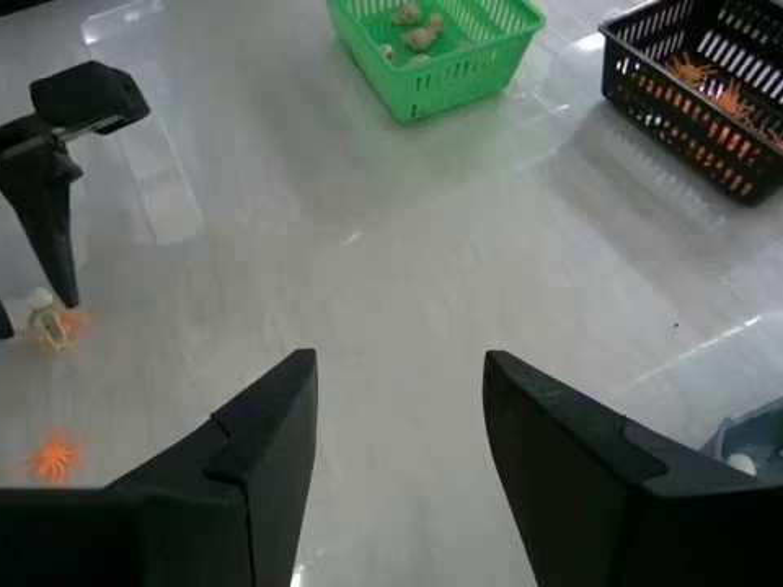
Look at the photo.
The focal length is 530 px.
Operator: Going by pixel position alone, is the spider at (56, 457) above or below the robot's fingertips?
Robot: The spider at (56, 457) appears below the robot's fingertips in the image.
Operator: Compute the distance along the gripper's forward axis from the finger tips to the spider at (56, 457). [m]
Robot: Still 0.127 m.
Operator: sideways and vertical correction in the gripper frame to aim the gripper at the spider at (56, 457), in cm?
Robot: Move 16.7 cm to the left and 11.8 cm down.
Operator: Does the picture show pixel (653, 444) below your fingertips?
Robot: Yes.
